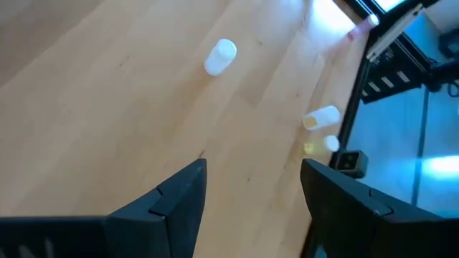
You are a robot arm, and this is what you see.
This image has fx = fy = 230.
Prompt: If the image were flipped only top to bottom, which side of the yellow-topped bottle at pixel x=320, y=117 would the white bottle at pixel x=220, y=56 be on, left or right?
1. right 2. left
Response: 2

Prompt: If you flipped this picture across its horizontal axis, on which side of the white bottle at pixel x=220, y=56 would the yellow-topped bottle at pixel x=320, y=117 be: left or right?
1. left 2. right
Response: 2

